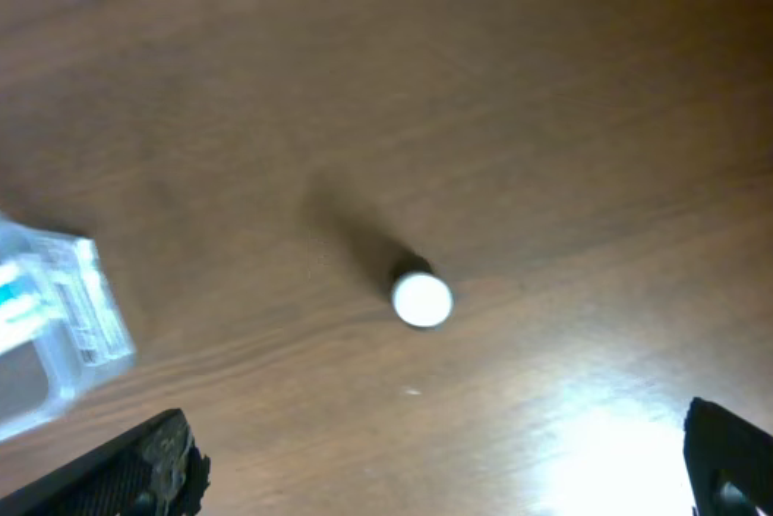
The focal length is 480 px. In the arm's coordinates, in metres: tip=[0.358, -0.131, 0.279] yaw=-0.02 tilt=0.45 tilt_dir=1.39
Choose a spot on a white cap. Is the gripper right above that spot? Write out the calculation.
White cap: pixel (420, 295)
Going straight down, the gripper lands at: (393, 312)
Gap right in the image ~ 0.014 m
Gap up in the image ~ 0.019 m
Image right, in the arm's axes = (cos(yaw), sin(yaw)) = (cos(-0.02), sin(-0.02)) = (1.000, -0.020)
Image up, in the arm's axes = (-sin(yaw), cos(yaw)) = (0.020, 1.000)
Move = gap right * image right + gap up * image up = 0.014 * (1.000, -0.020) + 0.019 * (0.020, 1.000) = (0.014, 0.019) m
Target = tip + move = (0.358, -0.131) + (0.014, 0.019) = (0.372, -0.112) m
Length of the move = sqrt(0.014**2 + 0.019**2) = 0.024 m
Lined up (within 0.02 m)? 0.024 >= 0.02, so no
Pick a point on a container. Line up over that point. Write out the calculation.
Container: pixel (44, 345)
Going straight down, the gripper lands at: (393, 312)
Gap right in the image ~ -0.207 m
Gap up in the image ~ -0.012 m
Image right, in the arm's axes = (cos(yaw), sin(yaw)) = (cos(-0.02), sin(-0.02)) = (1.000, -0.020)
Image up, in the arm's axes = (-sin(yaw), cos(yaw)) = (0.020, 1.000)
Move = gap right * image right + gap up * image up = -0.207 * (1.000, -0.020) + (-0.012) * (0.020, 1.000) = (-0.207, -0.008) m
Target = tip + move = (0.358, -0.131) + (-0.207, -0.008) = (0.151, -0.139) m
Length of the move = sqrt((-0.207)**2 + (-0.008)**2) = 0.207 m
Lined up before the move (within 0.02 m)? 0.207 >= 0.02, so no
